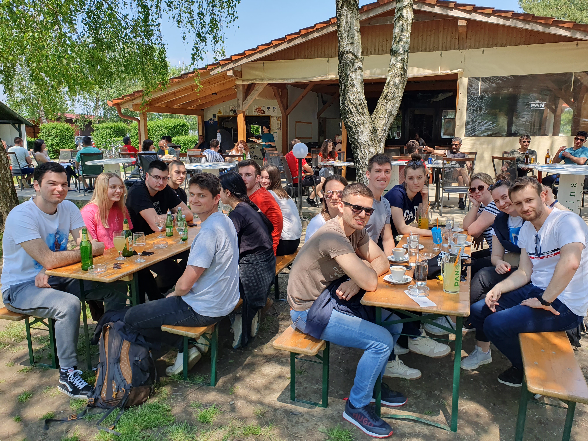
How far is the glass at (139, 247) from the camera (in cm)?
302.2
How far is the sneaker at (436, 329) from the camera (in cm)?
306.3
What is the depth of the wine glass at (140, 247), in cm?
302.2
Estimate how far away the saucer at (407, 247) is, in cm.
321.0
